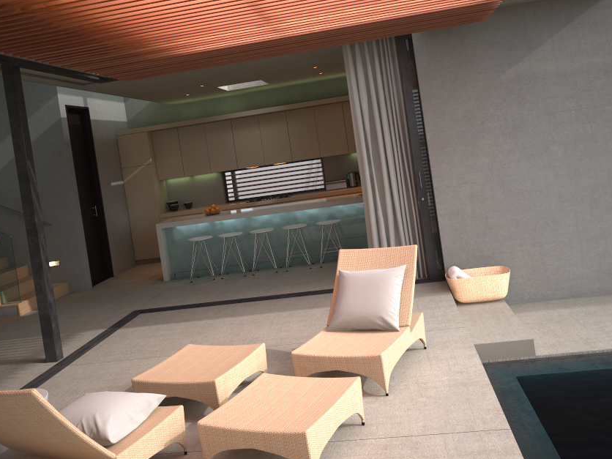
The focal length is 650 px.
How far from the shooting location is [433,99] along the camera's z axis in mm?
7167

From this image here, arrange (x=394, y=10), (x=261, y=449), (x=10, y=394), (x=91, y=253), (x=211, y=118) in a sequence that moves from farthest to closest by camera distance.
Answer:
(x=211, y=118) > (x=91, y=253) > (x=394, y=10) > (x=261, y=449) > (x=10, y=394)

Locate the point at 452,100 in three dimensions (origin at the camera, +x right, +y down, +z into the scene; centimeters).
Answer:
(163, -143, 714)

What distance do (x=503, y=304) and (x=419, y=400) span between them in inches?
112

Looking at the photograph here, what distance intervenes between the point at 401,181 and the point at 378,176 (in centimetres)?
31

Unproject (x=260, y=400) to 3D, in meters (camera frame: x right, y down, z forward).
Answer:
(-0.27, 1.02, 4.00)

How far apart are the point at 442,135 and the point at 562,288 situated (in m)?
2.12

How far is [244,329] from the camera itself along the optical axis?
6707 mm

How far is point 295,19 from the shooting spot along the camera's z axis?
5122 mm

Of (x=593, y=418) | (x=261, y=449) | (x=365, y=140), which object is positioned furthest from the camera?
(x=365, y=140)

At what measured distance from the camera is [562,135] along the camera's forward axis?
278 inches

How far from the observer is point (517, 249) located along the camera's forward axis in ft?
23.9

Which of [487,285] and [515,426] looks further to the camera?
[487,285]

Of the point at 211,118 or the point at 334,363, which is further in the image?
the point at 211,118

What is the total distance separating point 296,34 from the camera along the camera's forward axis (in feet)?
19.0

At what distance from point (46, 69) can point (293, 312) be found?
3643 mm

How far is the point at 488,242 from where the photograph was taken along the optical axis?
732 cm

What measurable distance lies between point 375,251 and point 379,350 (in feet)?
3.76

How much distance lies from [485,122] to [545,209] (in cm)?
114

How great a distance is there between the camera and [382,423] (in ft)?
13.5

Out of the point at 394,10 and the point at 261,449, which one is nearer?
the point at 261,449

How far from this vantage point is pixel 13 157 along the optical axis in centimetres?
1014

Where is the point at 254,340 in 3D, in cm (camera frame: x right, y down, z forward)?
(-50, 105, 629)
